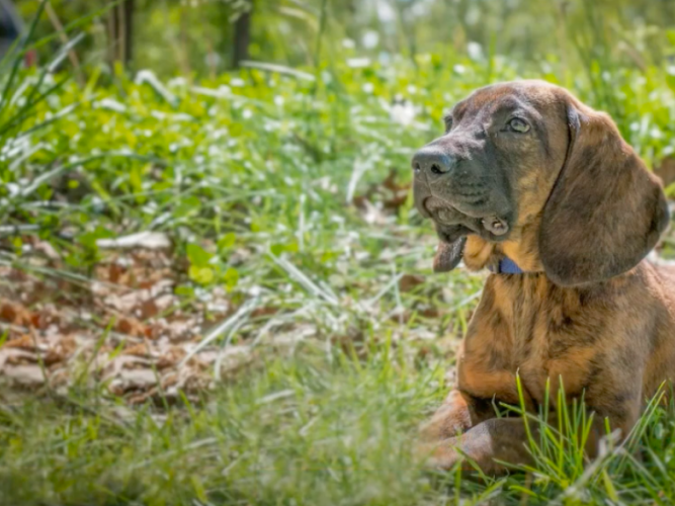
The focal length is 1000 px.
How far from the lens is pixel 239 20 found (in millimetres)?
8306

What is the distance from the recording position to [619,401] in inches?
108

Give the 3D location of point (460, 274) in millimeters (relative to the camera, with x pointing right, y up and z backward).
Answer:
(527, -93, -4277)

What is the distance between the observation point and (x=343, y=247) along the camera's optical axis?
4496mm

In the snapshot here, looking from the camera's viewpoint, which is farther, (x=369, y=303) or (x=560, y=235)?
(x=369, y=303)

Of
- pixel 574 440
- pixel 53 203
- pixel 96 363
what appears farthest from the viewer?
pixel 53 203

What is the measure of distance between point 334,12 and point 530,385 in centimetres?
589

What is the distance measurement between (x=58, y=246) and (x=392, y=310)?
1544mm

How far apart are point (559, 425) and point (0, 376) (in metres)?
1.93

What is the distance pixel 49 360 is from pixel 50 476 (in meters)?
1.20

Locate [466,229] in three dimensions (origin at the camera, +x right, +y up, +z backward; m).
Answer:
(0.36, 0.07, -2.82)

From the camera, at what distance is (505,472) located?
8.89ft

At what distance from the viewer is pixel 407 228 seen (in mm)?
4580

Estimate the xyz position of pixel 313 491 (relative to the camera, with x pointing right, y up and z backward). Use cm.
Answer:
(-6, -60, -252)

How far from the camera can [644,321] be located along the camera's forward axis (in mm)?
2892

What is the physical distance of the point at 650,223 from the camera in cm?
283

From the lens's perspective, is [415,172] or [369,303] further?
[369,303]

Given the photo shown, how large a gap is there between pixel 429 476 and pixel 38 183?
2.54 metres

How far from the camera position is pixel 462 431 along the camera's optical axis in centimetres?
295

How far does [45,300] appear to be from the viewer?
4205mm

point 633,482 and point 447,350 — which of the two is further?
point 447,350

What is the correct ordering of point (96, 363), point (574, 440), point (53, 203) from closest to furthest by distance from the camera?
1. point (574, 440)
2. point (96, 363)
3. point (53, 203)

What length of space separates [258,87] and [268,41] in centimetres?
444
